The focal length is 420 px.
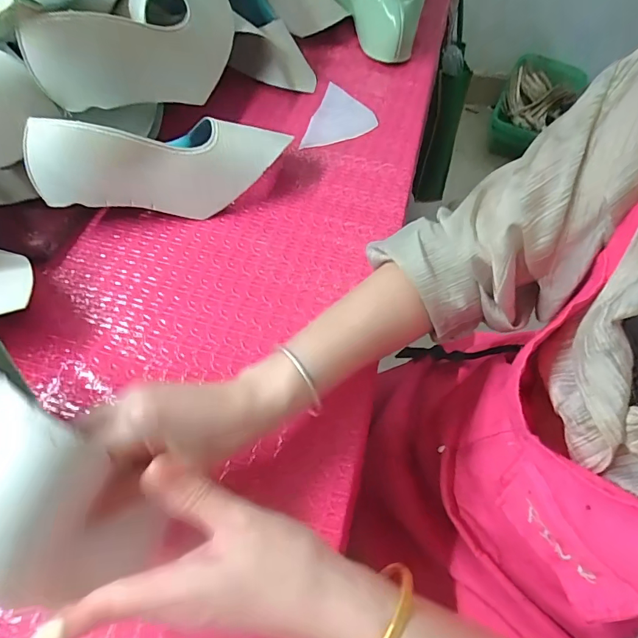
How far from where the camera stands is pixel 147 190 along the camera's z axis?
1.398 ft

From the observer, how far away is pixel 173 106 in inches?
18.12

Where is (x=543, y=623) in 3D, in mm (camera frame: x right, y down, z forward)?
(182, 246, 327)

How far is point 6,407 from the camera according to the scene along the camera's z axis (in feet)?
0.637

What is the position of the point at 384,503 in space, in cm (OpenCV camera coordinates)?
(7.9, 22.0, 49.2)

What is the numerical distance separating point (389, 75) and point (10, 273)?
529 millimetres

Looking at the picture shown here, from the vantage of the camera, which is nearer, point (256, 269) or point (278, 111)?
point (256, 269)

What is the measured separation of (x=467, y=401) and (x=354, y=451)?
170mm

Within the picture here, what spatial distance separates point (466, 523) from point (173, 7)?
68.1 centimetres

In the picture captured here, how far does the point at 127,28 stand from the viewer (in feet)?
1.337

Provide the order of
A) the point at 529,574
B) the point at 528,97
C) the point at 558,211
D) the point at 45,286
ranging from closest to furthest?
the point at 558,211 → the point at 529,574 → the point at 45,286 → the point at 528,97

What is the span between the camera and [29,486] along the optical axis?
0.192 meters

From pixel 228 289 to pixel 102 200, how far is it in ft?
0.503

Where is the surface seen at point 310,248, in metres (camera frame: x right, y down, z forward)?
(-0.008, -0.073, 0.434)

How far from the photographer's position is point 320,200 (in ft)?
1.547

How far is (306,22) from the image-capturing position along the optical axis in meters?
0.694

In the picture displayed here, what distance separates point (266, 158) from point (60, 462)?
365mm

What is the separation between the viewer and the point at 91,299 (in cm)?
40.4

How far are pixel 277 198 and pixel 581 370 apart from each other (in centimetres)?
36.2

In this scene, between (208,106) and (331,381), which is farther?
(208,106)

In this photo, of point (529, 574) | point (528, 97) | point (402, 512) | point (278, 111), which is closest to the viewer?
point (529, 574)

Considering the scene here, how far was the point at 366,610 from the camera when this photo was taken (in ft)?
0.596

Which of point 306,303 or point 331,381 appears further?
point 306,303
